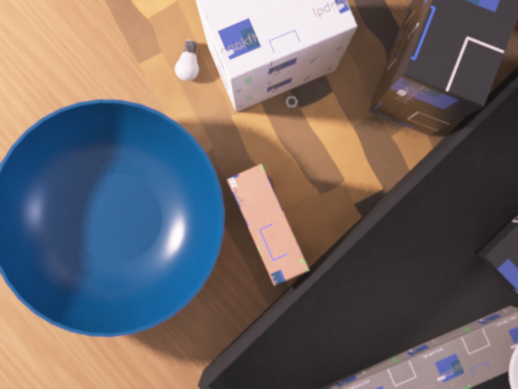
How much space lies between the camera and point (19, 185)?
729mm

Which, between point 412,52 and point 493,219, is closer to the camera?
point 412,52

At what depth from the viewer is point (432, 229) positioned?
2.491 feet

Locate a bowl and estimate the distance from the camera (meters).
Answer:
[108, 218], 0.758 meters

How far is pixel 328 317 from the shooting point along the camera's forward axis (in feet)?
2.480

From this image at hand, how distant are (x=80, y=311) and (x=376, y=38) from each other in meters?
0.354

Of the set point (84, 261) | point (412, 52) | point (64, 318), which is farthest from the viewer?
point (84, 261)

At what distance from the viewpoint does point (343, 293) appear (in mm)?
757

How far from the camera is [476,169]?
76.1 cm

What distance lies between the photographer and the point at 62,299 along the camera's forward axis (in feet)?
2.391

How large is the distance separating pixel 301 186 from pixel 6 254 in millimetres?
260

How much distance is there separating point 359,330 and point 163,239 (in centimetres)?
19.2

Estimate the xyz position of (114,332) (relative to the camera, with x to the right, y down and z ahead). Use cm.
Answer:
(-11.8, 11.2, 69.5)

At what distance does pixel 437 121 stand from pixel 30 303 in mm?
363

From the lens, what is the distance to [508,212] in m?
0.760

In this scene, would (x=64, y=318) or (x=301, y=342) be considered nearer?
(x=64, y=318)

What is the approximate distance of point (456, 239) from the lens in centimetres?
75.9

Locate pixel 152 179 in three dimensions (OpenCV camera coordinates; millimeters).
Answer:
(-95, -13, 758)
